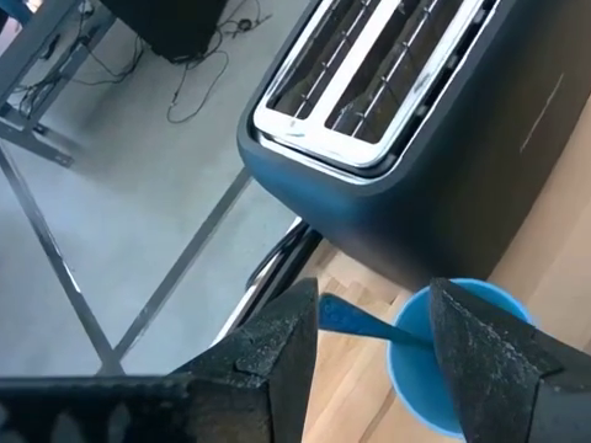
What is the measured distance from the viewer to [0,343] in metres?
2.331

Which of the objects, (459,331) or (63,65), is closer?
(459,331)

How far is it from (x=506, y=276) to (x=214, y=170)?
172.6 centimetres

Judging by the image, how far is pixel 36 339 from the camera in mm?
2164

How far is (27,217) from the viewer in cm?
270.2

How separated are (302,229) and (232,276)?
126.5 cm

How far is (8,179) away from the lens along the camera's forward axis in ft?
10.068

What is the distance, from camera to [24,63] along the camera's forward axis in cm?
229.0

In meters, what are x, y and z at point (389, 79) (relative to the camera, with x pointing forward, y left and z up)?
(0.210, -0.051, 0.076)

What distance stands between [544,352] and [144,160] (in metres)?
2.374

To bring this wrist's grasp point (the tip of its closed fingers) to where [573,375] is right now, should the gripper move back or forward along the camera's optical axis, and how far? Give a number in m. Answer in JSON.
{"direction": "back", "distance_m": 0.055}

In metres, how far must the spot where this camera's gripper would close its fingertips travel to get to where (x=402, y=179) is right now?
0.077

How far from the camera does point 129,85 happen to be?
2668 mm

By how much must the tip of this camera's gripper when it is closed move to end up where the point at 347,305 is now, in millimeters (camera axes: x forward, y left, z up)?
(91, -4, -22)

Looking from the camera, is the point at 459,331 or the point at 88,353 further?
the point at 88,353

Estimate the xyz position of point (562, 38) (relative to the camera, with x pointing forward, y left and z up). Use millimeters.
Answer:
(202, -145, 100)

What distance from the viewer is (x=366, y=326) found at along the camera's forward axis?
0.202 metres

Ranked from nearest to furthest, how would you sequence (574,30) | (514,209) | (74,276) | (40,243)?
(574,30) < (514,209) < (74,276) < (40,243)

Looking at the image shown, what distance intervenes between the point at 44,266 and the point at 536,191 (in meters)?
2.635

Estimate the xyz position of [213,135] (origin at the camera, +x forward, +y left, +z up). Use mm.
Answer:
(2011, 393, 419)

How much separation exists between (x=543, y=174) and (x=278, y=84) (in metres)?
0.195

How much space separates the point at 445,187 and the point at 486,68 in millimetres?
56

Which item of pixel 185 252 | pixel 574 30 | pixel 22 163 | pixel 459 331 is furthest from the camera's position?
pixel 22 163

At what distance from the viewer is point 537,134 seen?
22.8cm

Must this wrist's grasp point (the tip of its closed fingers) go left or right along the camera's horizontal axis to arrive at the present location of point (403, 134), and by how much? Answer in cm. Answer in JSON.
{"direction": "right", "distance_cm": 2.5}

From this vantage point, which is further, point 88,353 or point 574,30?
point 88,353

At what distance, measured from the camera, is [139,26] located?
2.226m
